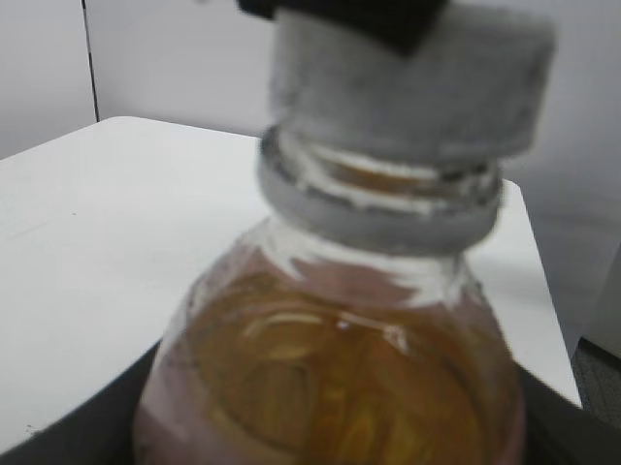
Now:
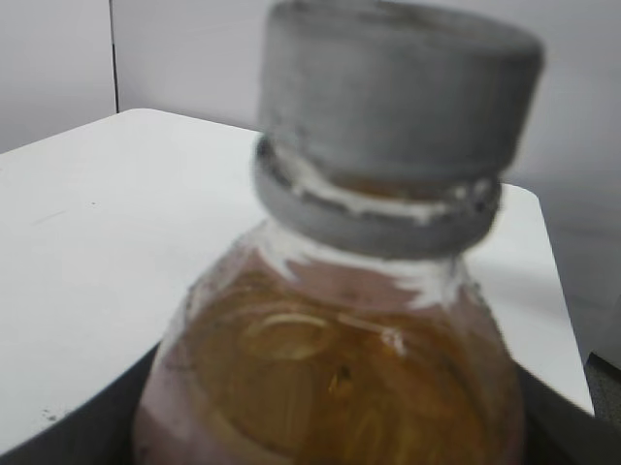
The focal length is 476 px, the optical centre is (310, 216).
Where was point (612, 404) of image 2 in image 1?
[605, 388]
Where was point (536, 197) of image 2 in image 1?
[519, 188]
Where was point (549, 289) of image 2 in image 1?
[534, 278]
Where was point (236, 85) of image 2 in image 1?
[216, 89]
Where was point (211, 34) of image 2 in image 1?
[188, 39]
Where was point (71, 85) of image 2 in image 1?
[49, 96]
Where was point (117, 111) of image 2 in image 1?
[98, 120]
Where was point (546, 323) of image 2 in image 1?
[531, 312]
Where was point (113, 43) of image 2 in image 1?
[89, 51]
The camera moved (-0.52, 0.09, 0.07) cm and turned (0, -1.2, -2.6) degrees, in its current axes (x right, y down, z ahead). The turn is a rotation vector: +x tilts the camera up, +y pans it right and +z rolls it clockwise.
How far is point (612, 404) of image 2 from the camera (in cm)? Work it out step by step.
Match in image 1: (605, 388)
Lens distortion: small
Corrected for the turn = (605, 388) rotated by (0, 1.2, 2.6) degrees = (611, 404)
Shift in x = 611 - 612 = -1 px, too small to triangulate
Depth by eye ≈ 109.5 cm
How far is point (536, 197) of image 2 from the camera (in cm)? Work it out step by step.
Match in image 1: (519, 188)
Lens distortion: small
Corrected for the turn = (519, 188) rotated by (0, 1.2, 2.6) degrees = (532, 198)
Shift in x = 532 - 536 = -4 px, too small to triangulate
Depth by eye ≈ 58.9 cm
